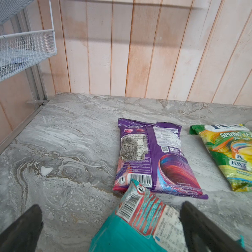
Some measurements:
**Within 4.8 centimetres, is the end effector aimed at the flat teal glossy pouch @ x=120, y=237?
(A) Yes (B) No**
(B) No

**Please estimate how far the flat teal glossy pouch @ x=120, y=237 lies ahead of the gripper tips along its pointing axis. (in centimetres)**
2.1 centimetres

